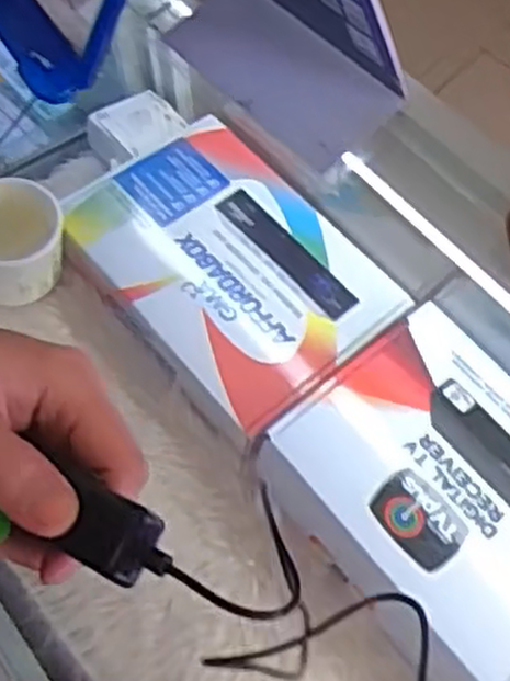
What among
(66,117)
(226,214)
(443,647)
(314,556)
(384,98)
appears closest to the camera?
(384,98)

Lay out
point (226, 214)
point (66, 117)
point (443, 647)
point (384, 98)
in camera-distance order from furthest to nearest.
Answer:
1. point (66, 117)
2. point (226, 214)
3. point (443, 647)
4. point (384, 98)

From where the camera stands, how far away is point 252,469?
27.30 inches

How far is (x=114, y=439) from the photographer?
311mm

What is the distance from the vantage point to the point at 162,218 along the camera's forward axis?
0.748 meters

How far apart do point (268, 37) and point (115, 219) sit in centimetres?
24.0

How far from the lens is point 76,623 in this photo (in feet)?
2.009

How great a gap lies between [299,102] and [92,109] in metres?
0.342

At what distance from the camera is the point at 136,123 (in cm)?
80.3

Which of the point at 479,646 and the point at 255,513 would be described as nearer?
the point at 479,646

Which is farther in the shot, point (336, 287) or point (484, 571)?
point (336, 287)

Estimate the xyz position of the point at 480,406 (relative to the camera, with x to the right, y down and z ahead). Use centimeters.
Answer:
(16.6, 4.7, 66.0)

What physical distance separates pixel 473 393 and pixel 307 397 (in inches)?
4.84

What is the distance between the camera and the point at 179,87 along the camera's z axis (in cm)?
78.9

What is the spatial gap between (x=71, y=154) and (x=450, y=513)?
0.470m

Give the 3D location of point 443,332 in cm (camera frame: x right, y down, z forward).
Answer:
(14.6, -0.7, 68.2)

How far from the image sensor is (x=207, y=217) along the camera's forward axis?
73.9 cm

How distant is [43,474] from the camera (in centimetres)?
29.1

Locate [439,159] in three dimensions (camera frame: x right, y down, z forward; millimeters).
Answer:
(117, -114, 542)

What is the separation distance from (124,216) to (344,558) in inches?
12.55

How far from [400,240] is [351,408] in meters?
0.158

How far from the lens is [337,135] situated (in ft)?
1.690

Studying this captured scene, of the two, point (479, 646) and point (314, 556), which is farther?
point (314, 556)
